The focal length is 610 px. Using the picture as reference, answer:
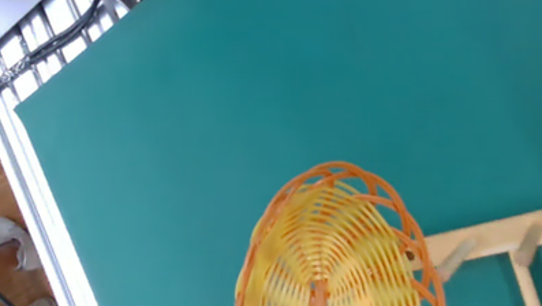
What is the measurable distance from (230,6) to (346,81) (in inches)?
4.90

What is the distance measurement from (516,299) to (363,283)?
7.28 inches

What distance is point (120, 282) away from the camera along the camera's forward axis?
24.06 inches

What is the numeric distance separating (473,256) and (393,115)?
0.118 meters

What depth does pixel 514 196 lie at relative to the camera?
439mm

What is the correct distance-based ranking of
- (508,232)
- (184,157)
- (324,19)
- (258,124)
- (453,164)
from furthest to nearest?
(184,157) → (258,124) → (324,19) → (453,164) → (508,232)

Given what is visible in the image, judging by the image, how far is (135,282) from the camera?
1.974 feet

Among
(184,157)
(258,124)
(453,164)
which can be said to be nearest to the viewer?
(453,164)

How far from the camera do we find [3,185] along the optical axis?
1981 mm

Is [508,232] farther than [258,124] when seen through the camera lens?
No

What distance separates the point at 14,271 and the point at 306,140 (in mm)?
1720

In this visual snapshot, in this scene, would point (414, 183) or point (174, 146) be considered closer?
point (414, 183)

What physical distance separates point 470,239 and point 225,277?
0.727 feet

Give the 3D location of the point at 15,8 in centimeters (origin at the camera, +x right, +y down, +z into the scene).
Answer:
(-27.1, -15.3, 65.5)

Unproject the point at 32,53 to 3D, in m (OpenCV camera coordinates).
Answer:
(-0.253, -0.105, 0.649)

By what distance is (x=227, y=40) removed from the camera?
0.538 meters

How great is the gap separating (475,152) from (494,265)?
0.271 ft

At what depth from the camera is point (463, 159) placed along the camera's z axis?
0.454 meters

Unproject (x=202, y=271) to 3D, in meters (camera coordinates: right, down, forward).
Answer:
(-0.063, 0.109, 0.564)

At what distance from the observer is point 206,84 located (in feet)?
1.804

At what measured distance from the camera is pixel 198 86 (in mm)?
555

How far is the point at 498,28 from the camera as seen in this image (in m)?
0.439
